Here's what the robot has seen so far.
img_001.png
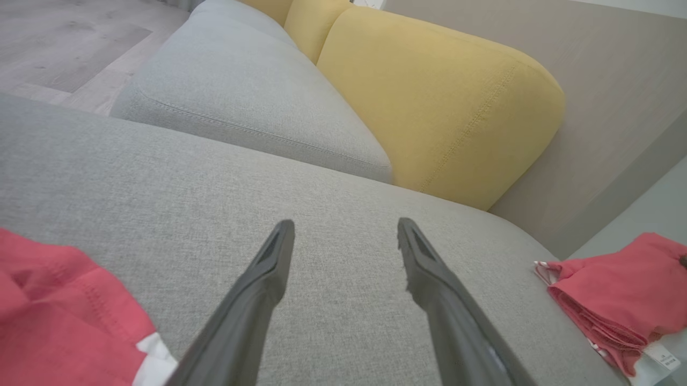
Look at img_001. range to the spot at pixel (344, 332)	168 mm
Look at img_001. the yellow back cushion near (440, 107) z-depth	605 mm
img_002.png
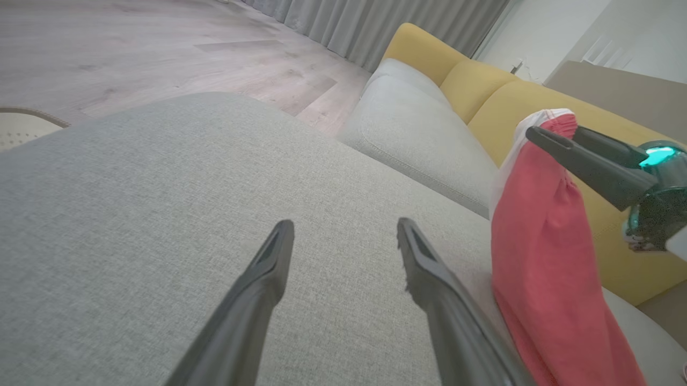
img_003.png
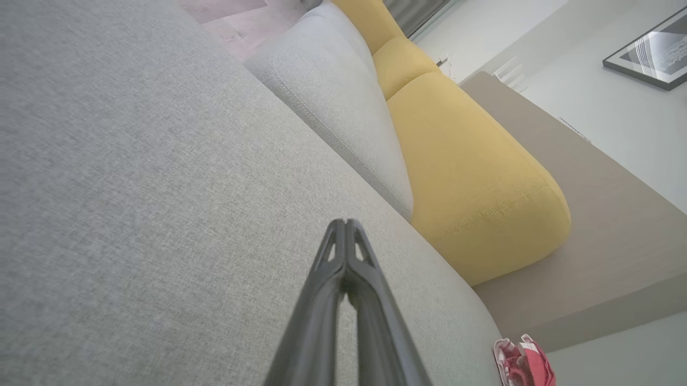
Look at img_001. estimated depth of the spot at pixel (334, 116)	626 mm
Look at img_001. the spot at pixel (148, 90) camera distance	398 mm
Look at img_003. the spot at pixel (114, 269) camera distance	121 mm
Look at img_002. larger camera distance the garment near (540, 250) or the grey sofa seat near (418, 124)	The grey sofa seat
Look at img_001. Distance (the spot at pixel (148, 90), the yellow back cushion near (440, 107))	569 mm
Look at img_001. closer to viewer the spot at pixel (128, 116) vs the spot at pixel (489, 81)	The spot at pixel (128, 116)
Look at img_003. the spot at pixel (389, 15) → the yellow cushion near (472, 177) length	2347 mm
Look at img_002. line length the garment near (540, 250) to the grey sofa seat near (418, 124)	642 mm
